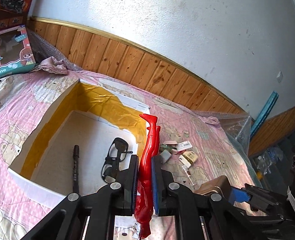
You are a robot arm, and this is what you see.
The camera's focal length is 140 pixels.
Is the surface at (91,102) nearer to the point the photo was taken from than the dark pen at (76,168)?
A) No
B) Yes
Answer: A) No
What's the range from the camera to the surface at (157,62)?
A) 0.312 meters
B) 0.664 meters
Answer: B) 0.664 meters
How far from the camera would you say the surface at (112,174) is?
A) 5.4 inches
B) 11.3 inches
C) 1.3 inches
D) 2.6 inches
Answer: B) 11.3 inches
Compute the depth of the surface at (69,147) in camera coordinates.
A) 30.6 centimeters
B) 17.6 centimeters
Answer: A) 30.6 centimeters
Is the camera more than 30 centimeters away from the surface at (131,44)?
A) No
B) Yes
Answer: B) Yes
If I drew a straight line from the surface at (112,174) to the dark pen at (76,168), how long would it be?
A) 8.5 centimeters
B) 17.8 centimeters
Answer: A) 8.5 centimeters
